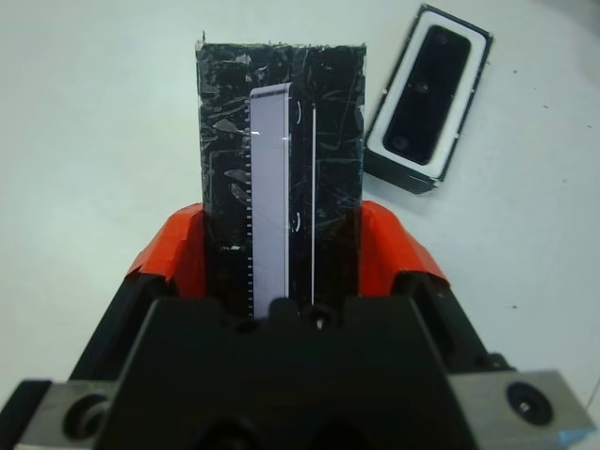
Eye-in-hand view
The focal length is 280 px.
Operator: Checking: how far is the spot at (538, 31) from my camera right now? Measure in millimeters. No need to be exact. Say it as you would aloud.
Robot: Two hundred nineteen millimetres
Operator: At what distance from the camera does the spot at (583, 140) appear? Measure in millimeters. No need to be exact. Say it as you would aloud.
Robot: Two hundred four millimetres
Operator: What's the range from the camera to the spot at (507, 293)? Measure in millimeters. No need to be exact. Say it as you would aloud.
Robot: One hundred seventy-seven millimetres
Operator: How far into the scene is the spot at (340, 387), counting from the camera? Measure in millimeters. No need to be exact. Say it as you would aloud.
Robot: Forty-five millimetres
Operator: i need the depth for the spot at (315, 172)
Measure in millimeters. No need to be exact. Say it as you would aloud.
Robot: One hundred five millimetres
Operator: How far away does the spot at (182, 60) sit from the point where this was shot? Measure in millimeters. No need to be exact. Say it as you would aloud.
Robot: One hundred eighty-five millimetres
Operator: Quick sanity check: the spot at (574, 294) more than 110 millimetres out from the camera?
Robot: Yes
